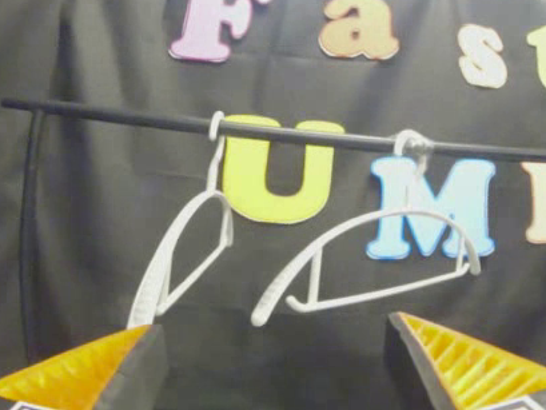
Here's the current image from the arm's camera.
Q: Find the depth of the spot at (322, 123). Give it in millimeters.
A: 1157 millimeters.
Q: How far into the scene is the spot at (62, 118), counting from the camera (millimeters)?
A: 996 millimeters.
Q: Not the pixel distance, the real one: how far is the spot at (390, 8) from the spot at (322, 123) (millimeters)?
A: 480 millimeters.
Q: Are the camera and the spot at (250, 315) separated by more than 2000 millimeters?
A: No.
